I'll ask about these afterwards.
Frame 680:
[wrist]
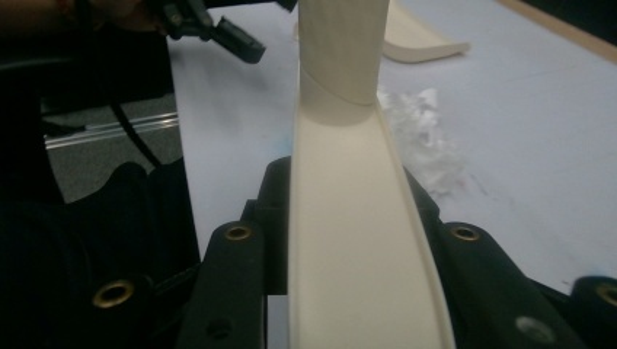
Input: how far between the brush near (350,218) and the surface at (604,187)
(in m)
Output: 0.275
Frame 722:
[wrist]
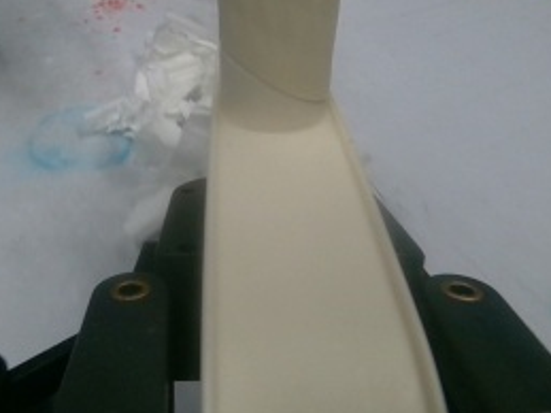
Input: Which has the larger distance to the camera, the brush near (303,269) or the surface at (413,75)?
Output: surface at (413,75)
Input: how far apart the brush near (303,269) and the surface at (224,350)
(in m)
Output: 0.019
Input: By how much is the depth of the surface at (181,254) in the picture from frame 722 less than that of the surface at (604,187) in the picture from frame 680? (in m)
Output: 0.160
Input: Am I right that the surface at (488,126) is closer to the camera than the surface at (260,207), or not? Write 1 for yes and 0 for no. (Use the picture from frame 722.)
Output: 0
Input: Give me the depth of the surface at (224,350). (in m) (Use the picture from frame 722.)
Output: 0.066
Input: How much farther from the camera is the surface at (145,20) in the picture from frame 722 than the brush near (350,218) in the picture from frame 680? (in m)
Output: 0.202
